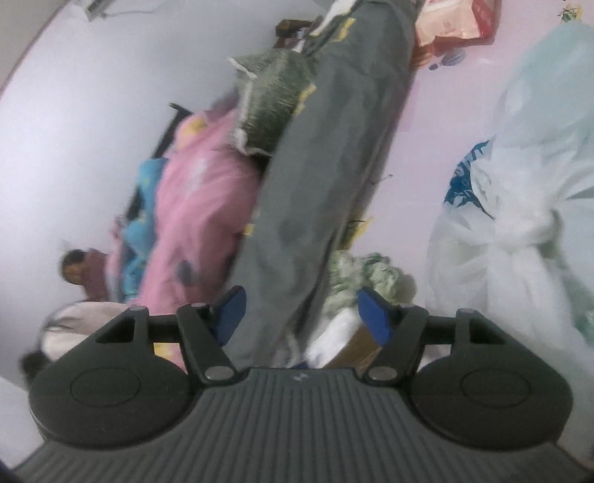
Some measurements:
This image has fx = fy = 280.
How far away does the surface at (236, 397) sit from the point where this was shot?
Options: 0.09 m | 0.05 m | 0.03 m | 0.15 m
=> 0.05 m
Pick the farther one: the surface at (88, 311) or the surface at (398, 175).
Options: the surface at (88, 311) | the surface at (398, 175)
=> the surface at (88, 311)
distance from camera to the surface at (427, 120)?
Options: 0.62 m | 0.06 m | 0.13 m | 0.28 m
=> 0.28 m
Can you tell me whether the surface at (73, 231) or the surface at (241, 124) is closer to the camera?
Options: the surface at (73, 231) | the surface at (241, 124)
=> the surface at (241, 124)
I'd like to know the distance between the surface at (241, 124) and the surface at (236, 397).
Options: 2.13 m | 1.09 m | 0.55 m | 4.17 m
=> 0.55 m
